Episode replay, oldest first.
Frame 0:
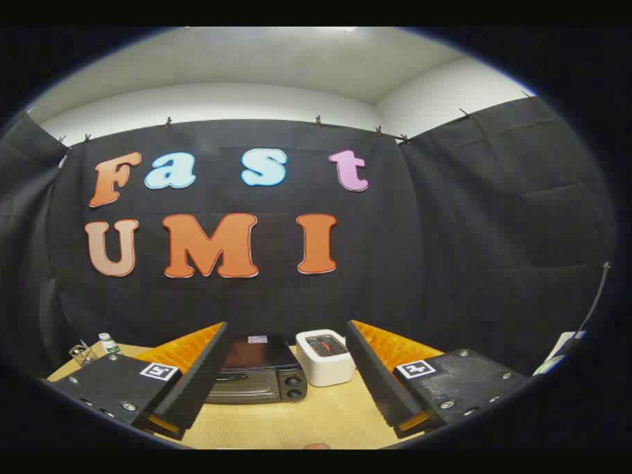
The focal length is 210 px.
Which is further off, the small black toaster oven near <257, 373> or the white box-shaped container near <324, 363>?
The white box-shaped container.
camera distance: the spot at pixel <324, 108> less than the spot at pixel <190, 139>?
Nope.
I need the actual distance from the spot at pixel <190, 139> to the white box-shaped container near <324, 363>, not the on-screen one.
~106.8 cm.
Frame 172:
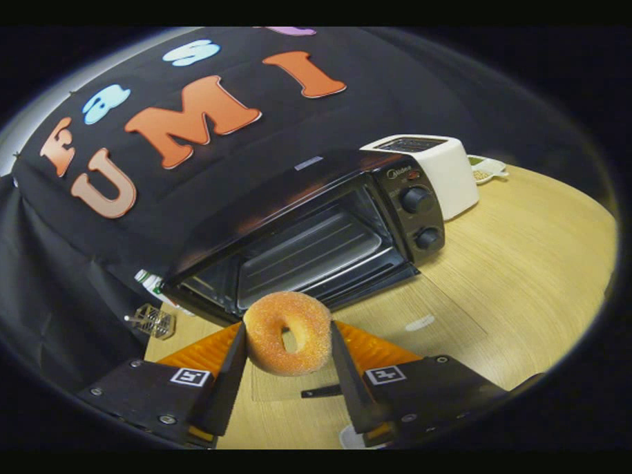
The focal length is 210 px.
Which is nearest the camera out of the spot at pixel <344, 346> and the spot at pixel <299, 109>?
The spot at pixel <344, 346>.
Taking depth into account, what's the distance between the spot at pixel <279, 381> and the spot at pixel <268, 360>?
~12.8 cm.
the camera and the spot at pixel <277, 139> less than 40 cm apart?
Nope.
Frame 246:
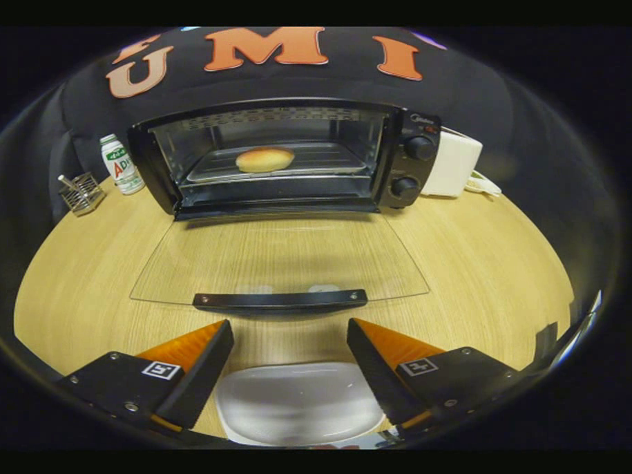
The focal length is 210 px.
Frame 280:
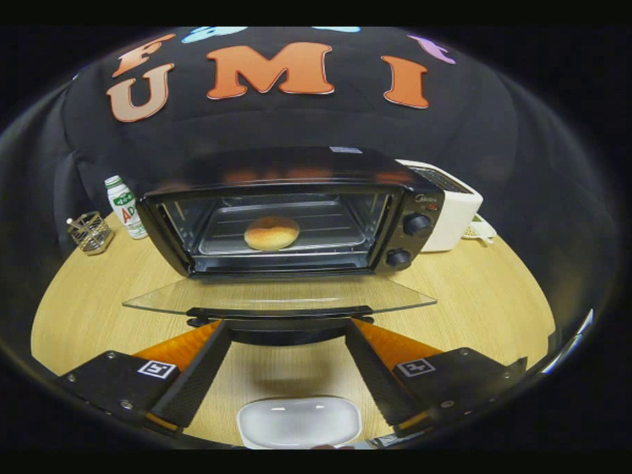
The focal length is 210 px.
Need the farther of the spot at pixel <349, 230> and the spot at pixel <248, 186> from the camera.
The spot at pixel <349, 230>.
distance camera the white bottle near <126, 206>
~28.7 cm.
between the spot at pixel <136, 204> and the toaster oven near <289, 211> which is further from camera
The toaster oven near <289, 211>.
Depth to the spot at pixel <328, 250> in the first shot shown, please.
~87.4 cm.
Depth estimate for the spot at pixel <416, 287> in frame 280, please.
~32.8 cm.
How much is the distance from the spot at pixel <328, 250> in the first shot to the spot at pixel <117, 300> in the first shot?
~107.4 cm.
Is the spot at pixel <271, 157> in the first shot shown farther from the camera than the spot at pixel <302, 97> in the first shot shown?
Nope.
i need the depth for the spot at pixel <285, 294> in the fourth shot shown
~31.2 cm.
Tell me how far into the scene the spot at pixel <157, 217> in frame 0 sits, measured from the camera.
~64.0 cm.
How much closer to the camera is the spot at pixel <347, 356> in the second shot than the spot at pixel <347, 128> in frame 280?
51.7 cm.
